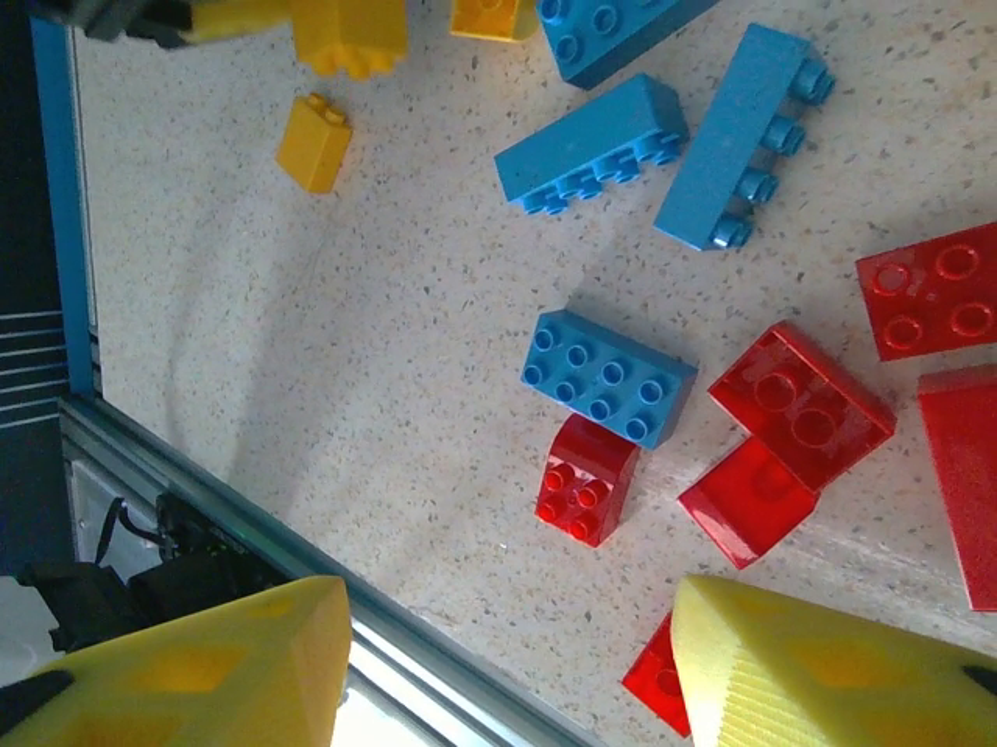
How far back from the lens is the blue brick at [776, 77]? Reply in plain English.
Answer: The camera is 172 mm from the blue brick at [776, 77].
how far do the fingers have to go forward to get to the red lego at [929, 291]
Reply in plain English.
Answer: 96 mm.
Is the yellow brick at [317, 136] left or right of the gripper, and by how much? Reply in plain English.
Answer: Estimate: 96 mm left.
To grab the red lego at [929, 291], do I steer left or right? Reply in plain English.
Answer: Easy: right.
To point the jaws dead-on at the blue brick at [776, 77], how much should they move horizontally and vertically in the gripper frame? Reply in plain English.
Answer: Approximately 77 mm right and 74 mm up.
